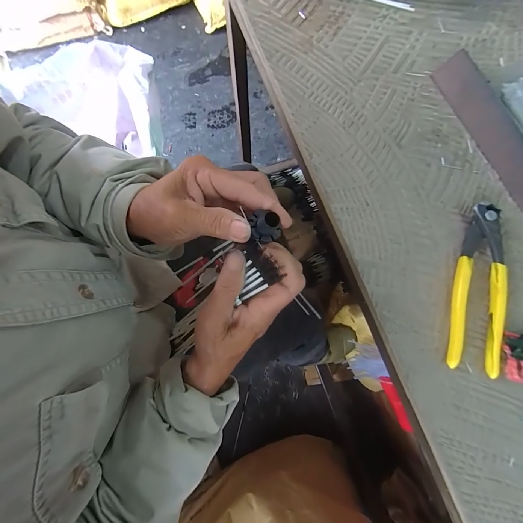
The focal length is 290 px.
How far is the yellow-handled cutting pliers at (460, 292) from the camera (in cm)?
27.6
